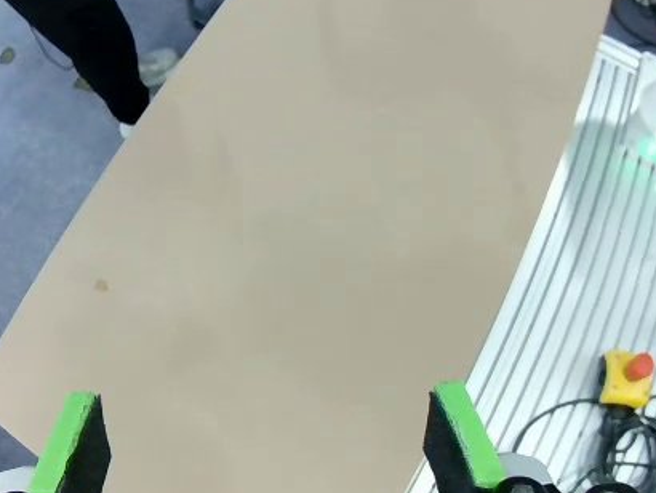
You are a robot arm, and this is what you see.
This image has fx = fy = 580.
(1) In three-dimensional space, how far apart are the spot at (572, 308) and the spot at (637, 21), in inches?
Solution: ~64.1 in
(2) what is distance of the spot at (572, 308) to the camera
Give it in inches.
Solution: ~34.7 in
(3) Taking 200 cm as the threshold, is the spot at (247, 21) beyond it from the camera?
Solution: no
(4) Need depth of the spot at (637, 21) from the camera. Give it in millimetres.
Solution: ~1915 mm
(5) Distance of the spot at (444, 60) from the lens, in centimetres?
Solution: ~86.3 cm
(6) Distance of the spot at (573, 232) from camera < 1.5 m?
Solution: yes
